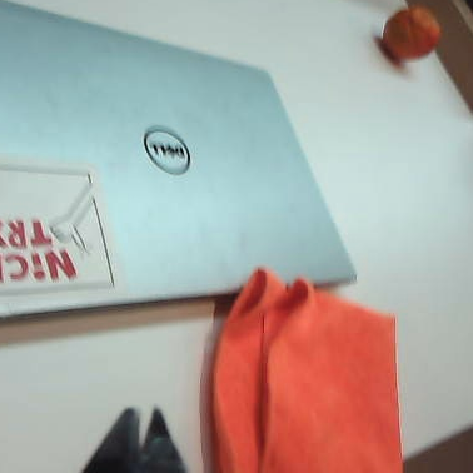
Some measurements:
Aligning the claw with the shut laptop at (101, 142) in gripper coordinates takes 0.058 m to the left and 0.068 m down.
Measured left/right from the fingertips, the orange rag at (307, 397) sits 0.079 m to the right.
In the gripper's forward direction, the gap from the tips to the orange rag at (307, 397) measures 0.205 m.
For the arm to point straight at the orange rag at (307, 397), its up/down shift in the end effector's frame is 0.216 m down.
